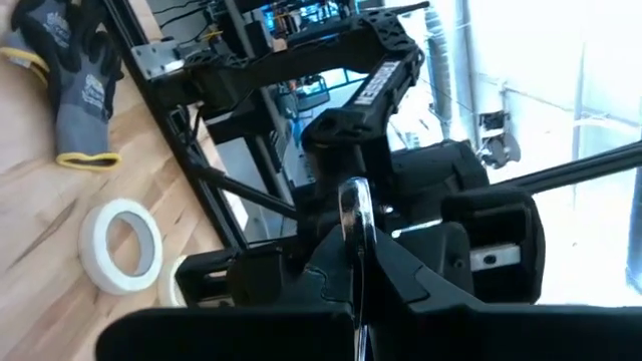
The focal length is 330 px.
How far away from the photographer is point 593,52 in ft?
8.205

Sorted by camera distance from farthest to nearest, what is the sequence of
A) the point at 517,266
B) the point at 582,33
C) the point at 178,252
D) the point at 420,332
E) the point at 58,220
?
the point at 582,33 > the point at 178,252 > the point at 58,220 > the point at 517,266 > the point at 420,332

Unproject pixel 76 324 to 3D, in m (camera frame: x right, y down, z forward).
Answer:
(-0.241, 0.137, 0.314)

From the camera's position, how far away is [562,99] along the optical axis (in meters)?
2.927

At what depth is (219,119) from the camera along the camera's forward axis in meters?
1.108

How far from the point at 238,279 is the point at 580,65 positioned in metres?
3.425

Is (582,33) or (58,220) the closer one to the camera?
(58,220)

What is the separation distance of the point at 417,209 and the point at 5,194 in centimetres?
35.2

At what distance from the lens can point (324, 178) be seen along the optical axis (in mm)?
271

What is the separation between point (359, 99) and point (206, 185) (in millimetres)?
396

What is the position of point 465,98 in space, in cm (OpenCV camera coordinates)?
(186.9, -111.9, 425.0)

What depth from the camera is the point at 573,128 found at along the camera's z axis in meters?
2.798

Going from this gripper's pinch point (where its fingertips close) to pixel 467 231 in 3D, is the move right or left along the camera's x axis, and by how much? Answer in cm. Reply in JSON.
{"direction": "right", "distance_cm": 6.3}

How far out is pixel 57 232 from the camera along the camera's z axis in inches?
12.62

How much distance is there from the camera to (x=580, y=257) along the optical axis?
295.9 cm

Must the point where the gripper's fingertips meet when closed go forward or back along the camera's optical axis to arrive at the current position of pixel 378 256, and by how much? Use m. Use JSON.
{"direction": "back", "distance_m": 0.031}

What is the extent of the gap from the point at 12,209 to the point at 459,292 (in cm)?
37.6

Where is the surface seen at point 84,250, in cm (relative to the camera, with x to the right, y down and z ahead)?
(-25.1, 7.0, 33.7)

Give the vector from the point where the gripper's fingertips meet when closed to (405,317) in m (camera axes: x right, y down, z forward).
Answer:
(0.004, 0.005, -0.052)

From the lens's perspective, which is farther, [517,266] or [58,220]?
[58,220]

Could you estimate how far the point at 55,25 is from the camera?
367 mm

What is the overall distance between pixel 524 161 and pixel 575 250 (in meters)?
1.028

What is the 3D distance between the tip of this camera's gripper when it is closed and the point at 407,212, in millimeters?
141

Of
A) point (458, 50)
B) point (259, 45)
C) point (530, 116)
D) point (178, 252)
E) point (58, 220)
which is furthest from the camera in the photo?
point (458, 50)

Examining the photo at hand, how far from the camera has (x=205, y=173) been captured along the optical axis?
1.952 ft

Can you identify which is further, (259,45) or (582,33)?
(582,33)

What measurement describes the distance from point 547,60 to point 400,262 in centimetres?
377.5
